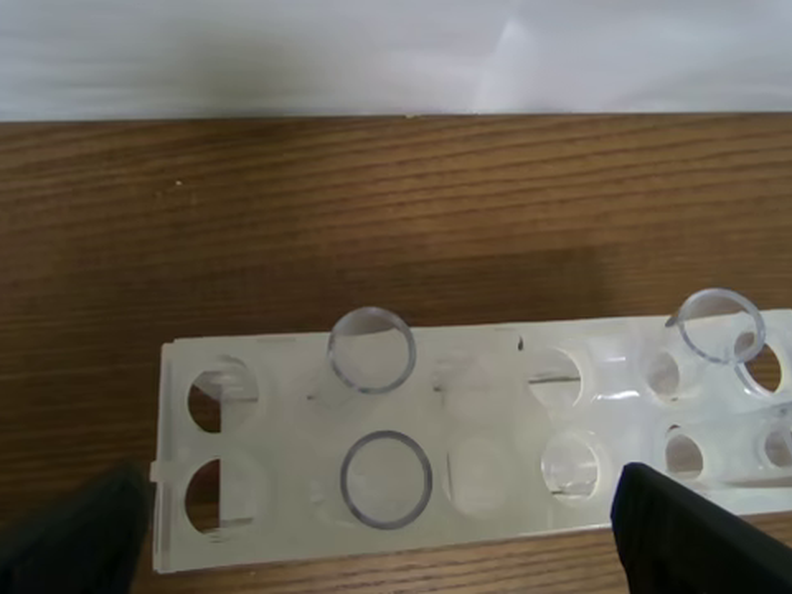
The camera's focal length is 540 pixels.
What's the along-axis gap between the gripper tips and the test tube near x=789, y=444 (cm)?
4.7 centimetres
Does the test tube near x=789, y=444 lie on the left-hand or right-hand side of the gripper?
right
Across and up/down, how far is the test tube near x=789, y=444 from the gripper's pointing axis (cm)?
right by 10.9 centimetres, down by 2.4 centimetres
